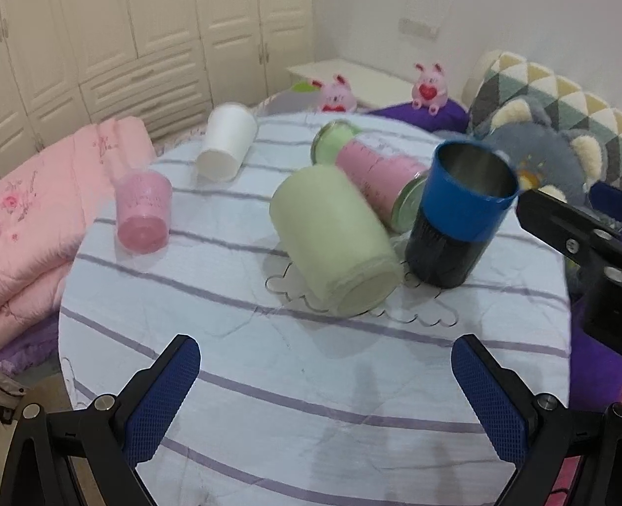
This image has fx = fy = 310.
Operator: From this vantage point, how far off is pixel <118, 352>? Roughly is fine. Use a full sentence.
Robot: Relative to the camera, pixel <118, 352> sits at a depth of 21cm.
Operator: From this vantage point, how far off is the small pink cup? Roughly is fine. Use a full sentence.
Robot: From the lens, the small pink cup is about 26cm away.
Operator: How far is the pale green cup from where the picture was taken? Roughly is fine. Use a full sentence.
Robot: From where the picture was taken, the pale green cup is about 20cm away.
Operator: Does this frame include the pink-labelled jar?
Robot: yep
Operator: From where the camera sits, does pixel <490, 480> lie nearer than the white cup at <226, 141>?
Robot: yep
